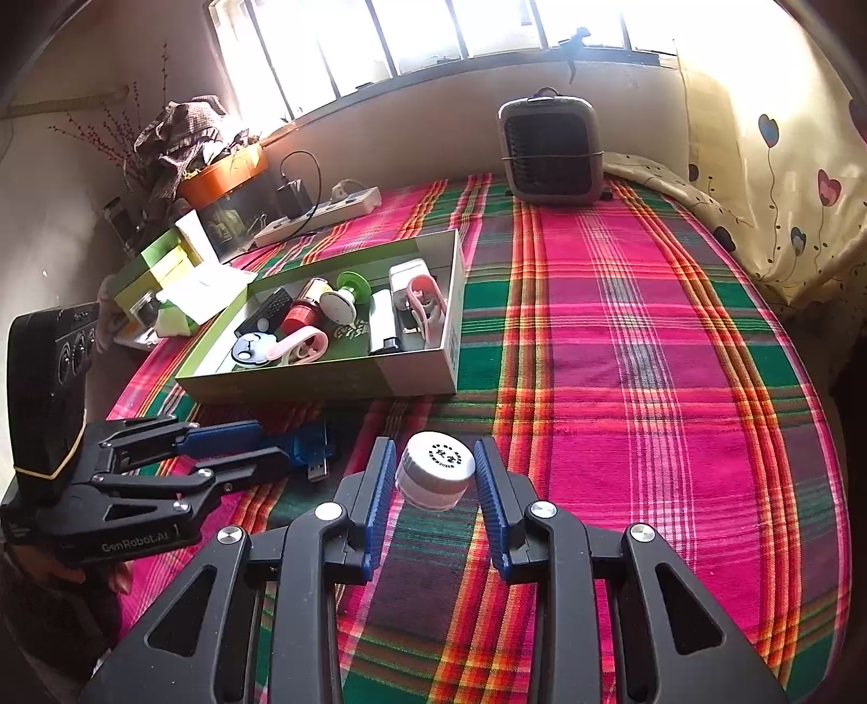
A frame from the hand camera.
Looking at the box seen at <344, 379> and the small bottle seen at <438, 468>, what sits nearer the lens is the small bottle.
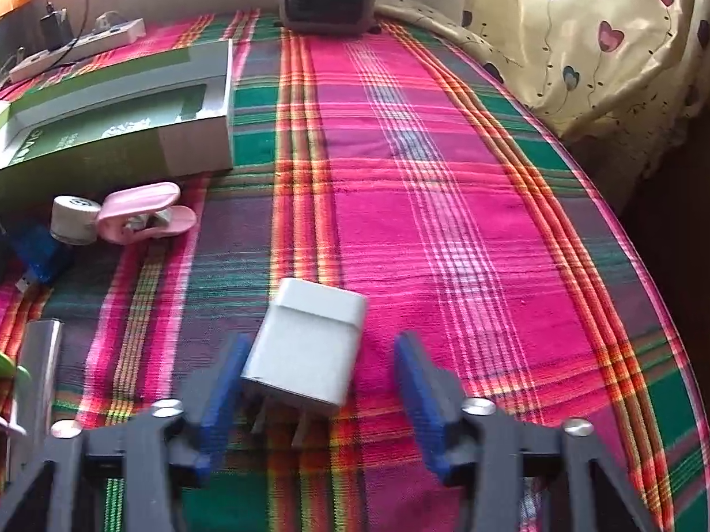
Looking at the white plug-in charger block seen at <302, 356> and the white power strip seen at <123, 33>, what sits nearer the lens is the white plug-in charger block.
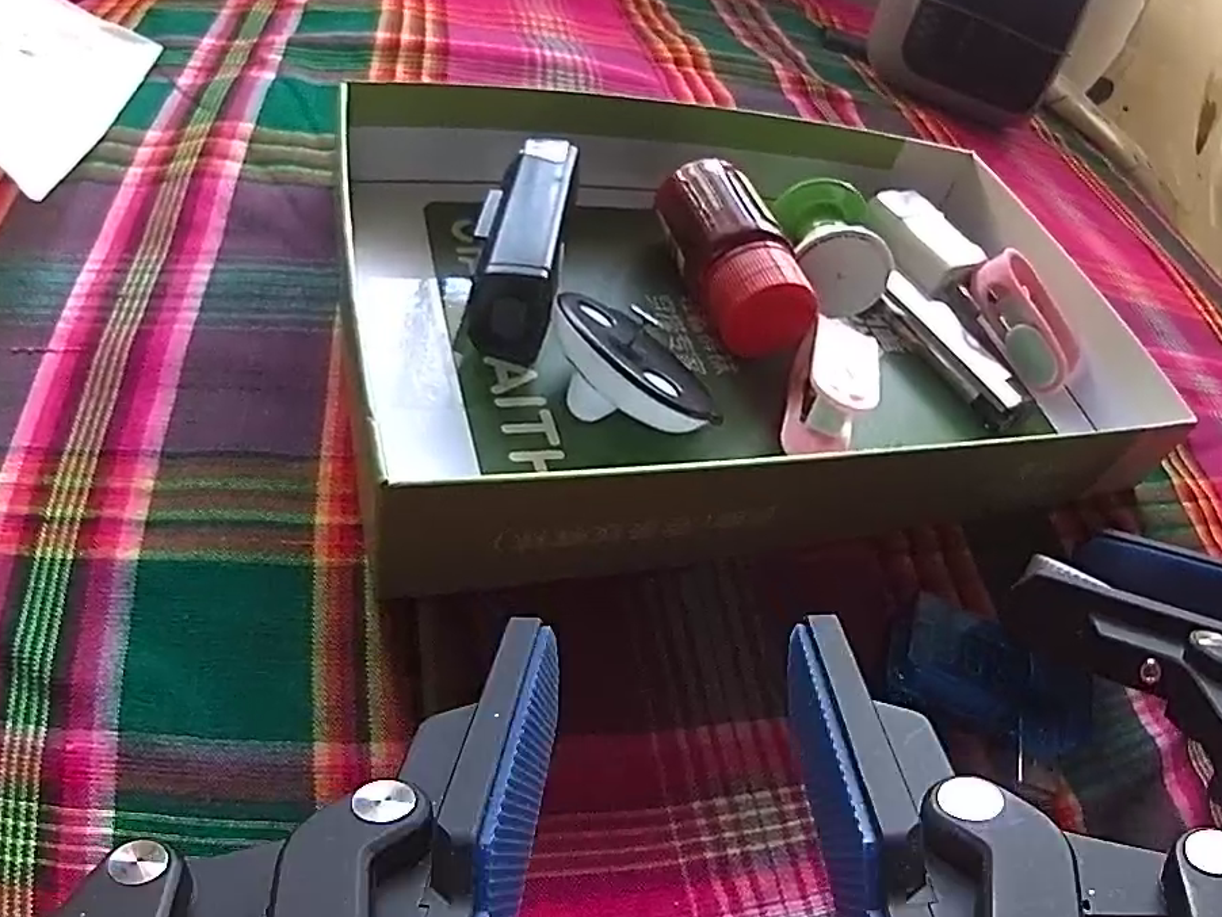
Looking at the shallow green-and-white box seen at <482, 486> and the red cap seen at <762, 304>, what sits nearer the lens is the shallow green-and-white box.
